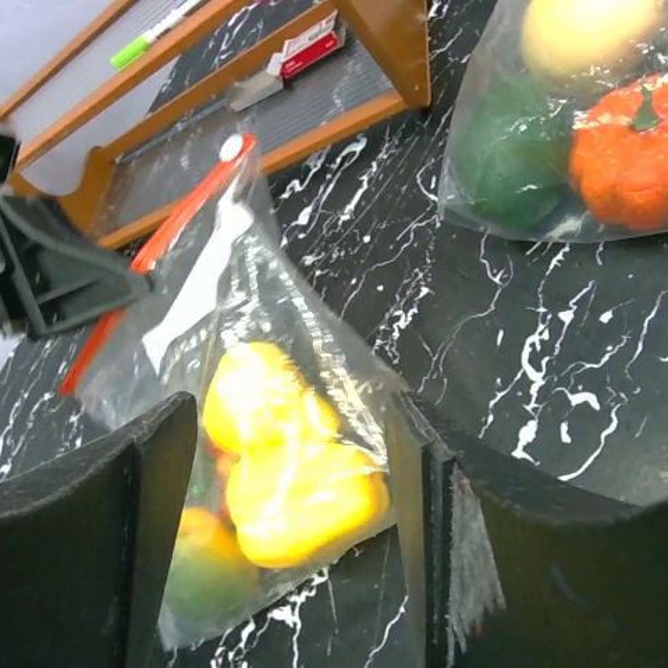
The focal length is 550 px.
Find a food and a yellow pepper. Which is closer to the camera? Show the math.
Food: at (651, 153), depth ≈ 26.3 cm
Yellow pepper: at (302, 501), depth ≈ 29.3 cm
Depths: 26.3 < 29.3
Answer: food
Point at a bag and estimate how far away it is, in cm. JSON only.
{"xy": [608, 117], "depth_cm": 28.1}
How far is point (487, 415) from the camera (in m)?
0.319
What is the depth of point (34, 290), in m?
0.366
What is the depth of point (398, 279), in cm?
39.4
